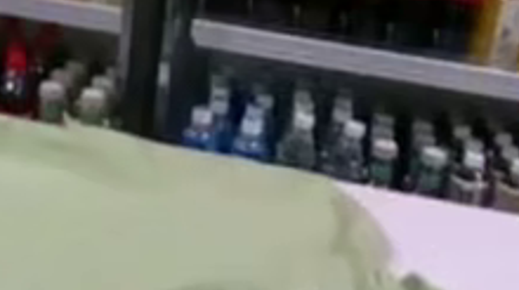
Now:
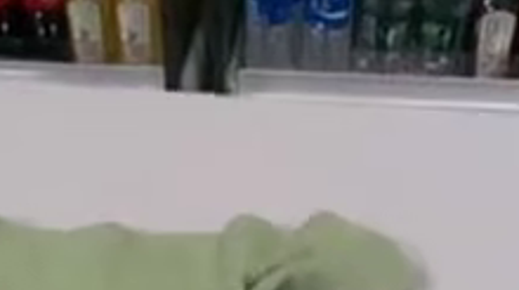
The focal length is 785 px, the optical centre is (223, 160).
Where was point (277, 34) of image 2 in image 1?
hidden
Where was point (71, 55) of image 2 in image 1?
hidden
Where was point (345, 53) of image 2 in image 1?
hidden
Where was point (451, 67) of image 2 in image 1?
hidden
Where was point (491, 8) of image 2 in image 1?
hidden
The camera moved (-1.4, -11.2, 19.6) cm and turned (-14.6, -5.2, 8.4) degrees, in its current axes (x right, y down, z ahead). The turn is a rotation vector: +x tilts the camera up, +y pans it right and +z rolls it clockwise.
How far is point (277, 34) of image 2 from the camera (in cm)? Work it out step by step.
Same point in image 1: hidden, so can't triangulate
Depth ≈ 104.1 cm
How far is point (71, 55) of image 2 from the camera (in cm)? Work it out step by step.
Same point in image 1: hidden, so can't triangulate
Depth ≈ 110.9 cm
